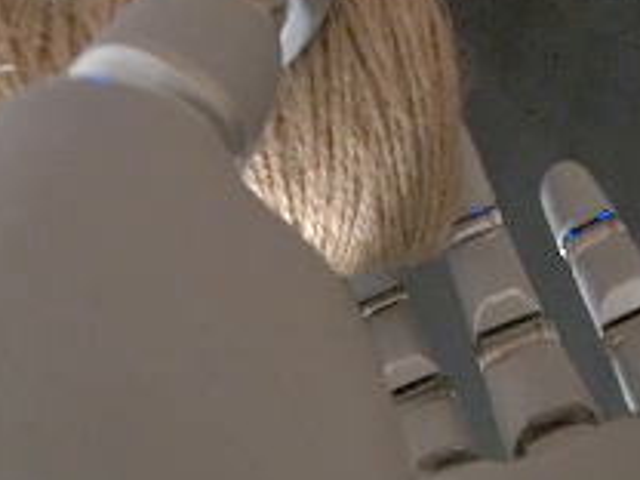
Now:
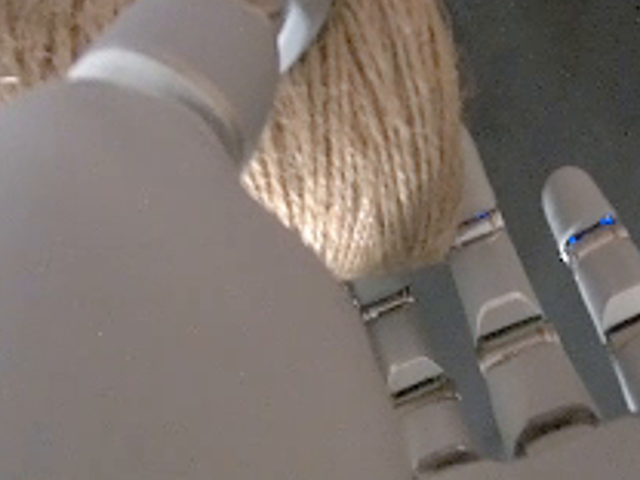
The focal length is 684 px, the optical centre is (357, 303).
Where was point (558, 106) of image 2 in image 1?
out of view
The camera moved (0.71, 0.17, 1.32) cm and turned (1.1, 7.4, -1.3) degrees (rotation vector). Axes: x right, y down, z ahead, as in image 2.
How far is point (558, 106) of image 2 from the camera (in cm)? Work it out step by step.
Match in image 1: out of view, so can't triangulate
Estimated depth ≈ 43.2 cm
